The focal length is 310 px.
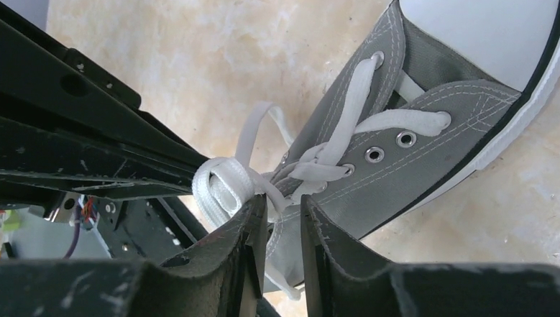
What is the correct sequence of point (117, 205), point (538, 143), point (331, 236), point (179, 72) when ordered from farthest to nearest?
point (117, 205), point (179, 72), point (538, 143), point (331, 236)

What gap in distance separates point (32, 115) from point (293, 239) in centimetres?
13.5

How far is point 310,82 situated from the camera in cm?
22.6

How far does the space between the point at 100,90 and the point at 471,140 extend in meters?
0.160

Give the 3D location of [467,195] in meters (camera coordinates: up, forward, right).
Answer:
(-0.021, 0.170, 0.105)

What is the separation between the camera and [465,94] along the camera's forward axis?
0.130m

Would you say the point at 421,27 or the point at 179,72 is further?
the point at 179,72

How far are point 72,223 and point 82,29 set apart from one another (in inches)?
11.27

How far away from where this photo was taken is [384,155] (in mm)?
151

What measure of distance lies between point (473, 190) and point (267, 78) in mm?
165

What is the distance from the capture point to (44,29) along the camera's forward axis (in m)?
0.549

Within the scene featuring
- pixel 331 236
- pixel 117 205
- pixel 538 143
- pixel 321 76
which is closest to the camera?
pixel 331 236

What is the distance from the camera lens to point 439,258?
18.2cm

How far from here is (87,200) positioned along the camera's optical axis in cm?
46.7

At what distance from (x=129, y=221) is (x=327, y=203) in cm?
31.4

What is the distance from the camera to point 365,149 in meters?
0.151

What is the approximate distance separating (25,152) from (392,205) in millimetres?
160

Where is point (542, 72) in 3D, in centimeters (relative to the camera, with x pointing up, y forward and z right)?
(3.6, 12.4, 10.9)

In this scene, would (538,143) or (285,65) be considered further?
(285,65)

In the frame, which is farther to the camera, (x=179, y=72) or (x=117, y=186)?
(x=179, y=72)

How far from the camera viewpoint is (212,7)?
0.281 metres

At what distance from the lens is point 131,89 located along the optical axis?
17.6 centimetres

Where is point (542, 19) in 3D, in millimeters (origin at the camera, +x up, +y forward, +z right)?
(55, 117, 103)
